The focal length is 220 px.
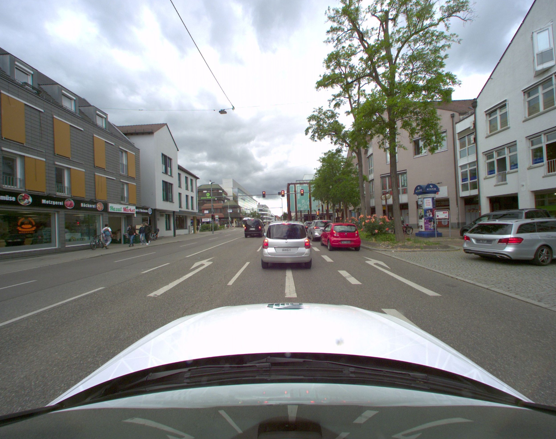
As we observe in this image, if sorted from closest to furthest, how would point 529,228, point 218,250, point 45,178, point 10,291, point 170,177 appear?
point 10,291, point 529,228, point 218,250, point 45,178, point 170,177

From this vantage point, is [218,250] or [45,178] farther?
[45,178]

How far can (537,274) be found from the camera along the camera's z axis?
567cm

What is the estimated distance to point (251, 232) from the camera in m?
20.9

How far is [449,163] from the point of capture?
2315 centimetres

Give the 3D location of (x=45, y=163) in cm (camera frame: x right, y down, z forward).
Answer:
(-1348, -319, 1287)

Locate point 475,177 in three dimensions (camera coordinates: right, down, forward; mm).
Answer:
(19144, -4057, 20713)

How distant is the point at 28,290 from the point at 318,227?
1414cm

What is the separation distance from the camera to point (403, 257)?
28.8ft

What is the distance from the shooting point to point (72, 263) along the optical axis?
10.3 m

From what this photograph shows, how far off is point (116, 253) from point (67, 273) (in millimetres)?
6775

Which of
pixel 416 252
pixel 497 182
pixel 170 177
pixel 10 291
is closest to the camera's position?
pixel 10 291

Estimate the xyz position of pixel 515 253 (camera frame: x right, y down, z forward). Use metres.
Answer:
(7.52, 1.08, 6.71)

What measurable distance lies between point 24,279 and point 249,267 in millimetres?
6877

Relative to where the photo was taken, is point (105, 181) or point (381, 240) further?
point (105, 181)

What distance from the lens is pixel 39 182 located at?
12.4 meters

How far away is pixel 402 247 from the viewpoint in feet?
34.6

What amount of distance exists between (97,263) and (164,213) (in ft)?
70.5

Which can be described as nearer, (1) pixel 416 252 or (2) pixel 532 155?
(1) pixel 416 252

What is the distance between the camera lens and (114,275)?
6546 millimetres

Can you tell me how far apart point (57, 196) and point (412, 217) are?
32.3 meters

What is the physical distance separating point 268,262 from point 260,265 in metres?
0.28

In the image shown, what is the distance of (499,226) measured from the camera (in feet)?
23.5
